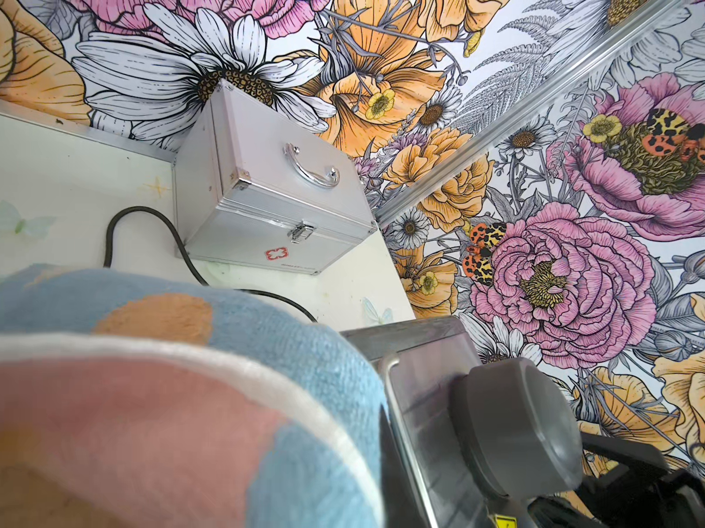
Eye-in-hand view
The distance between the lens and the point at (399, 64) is 0.50 metres.
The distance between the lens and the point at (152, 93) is 0.40 metres.
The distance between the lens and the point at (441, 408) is 0.19 metres.
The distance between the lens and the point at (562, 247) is 0.65 metres.
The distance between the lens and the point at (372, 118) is 0.59 metres.
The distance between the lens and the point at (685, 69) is 0.54 metres.
